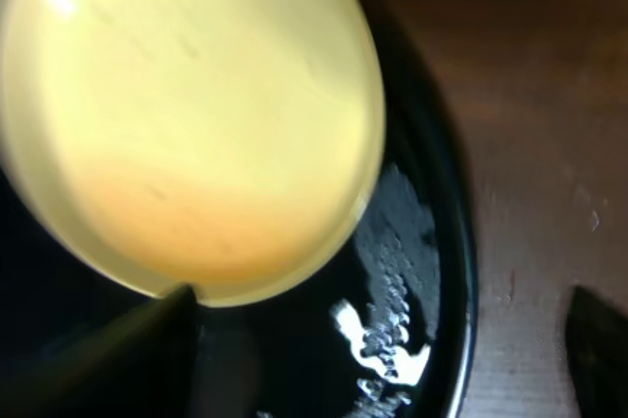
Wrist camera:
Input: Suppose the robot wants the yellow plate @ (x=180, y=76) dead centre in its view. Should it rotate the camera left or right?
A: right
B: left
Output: B: left
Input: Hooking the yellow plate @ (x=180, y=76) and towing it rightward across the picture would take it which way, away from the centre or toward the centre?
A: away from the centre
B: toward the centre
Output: B: toward the centre
